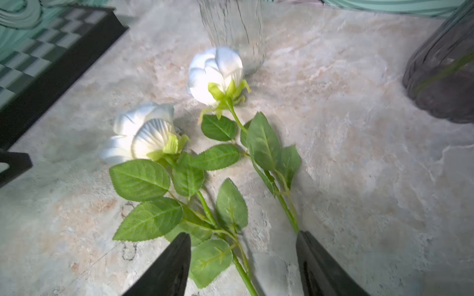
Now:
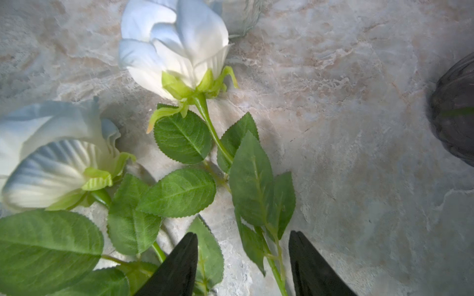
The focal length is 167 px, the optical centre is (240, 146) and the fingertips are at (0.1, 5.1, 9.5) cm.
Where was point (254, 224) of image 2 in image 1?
[264, 168]
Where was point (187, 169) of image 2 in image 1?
[221, 145]
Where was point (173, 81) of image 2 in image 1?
[213, 87]
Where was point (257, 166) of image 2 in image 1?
[265, 133]
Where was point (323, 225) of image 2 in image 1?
[328, 181]
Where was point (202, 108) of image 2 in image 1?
[229, 106]
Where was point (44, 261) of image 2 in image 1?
[141, 185]
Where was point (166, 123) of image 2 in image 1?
[208, 123]
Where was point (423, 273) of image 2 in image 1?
[440, 220]
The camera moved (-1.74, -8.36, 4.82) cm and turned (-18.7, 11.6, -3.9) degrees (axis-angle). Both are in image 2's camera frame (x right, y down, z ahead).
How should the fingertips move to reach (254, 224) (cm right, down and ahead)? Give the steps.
Match in image 1: (264, 168)
Lens distortion: small
Without the rotation = (264, 168) rotated by (18.7, -11.6, 3.9) degrees = (230, 113)
Disparity in y = 113 − 224 = -111 px
Pixels from centre = 113 − 146 = -33 px
Depth = (focal length × move down − pixels from centre × move ahead) / disparity = (167 × (-8.36) − (-33) × 4.82) / (-111) = (-1396.12 − (-159.06)) / (-111) = -1237.06 / (-111) = 11.1 cm
Right of the camera ≈ 0.9 cm
Down from the camera ≈ 4.9 cm
From the fingertips = (right, down, depth) − fingertips = (0.9, 4.9, 11.1) − (0.1, 5.1, 9.5) = (0.8, -0.2, 1.6) cm
Is that point where the fingertips would close? no
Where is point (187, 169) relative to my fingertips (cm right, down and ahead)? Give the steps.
Match in image 1: (221, 145)
Lens distortion: small
Without the rotation = (221, 145) rotated by (18.7, -11.6, 3.9) degrees = (185, 84)
Disparity in y = 84 − 169 = -85 px
Pixels from centre = 84 − 146 = -62 px
Depth = (focal length × move down − pixels from centre × move ahead) / disparity = (167 × (-8.36) − (-62) × 4.82) / (-85) = (-1396.12 − (-298.84)) / (-85) = -1097.28 / (-85) = 12.9 cm
Right of the camera = (x − centre x) × depth / focal length = (187 − 240) × 12.9 / 167 = -4.1 cm
Down from the camera = (y − centre y) × depth / focal length = (169 − 146) × 12.9 / 167 = 1.8 cm
From the fingertips = (right, down, depth) − fingertips = (-4.1, 1.8, 12.9) − (0.1, 5.1, 9.5) = (-4.2, -3.3, 3.4) cm
Is that point where the fingertips would close? no
